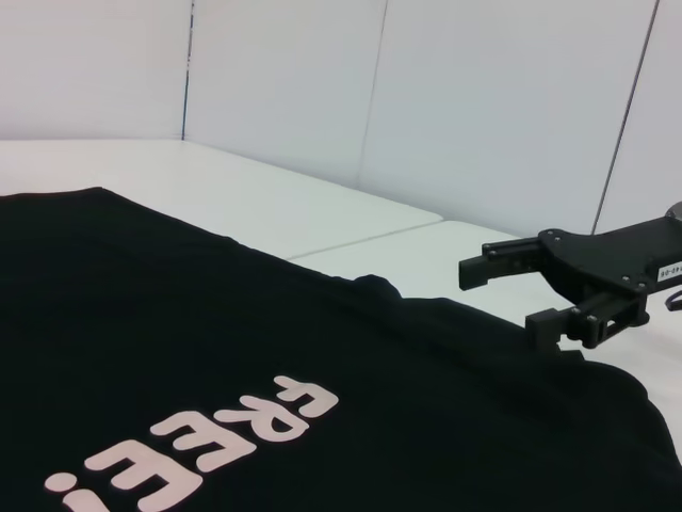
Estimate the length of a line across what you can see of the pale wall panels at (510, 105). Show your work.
Real span ~ 33.3 cm
Endpoints: (378, 85), (619, 122)
Apparent span = sqrt((619 - 378)**2 + (122 - 85)**2) = 244 px
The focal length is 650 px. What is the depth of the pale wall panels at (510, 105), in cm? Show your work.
Distance = focal length * real span / apparent span = 650 * 33.3 / 244 = 88.7 cm
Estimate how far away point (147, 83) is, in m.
1.081
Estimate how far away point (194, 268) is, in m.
0.563
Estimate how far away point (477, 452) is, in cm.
35.0
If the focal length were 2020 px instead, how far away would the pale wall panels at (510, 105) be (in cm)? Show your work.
Distance = focal length * real span / apparent span = 2020 * 33.3 / 244 = 275.7 cm
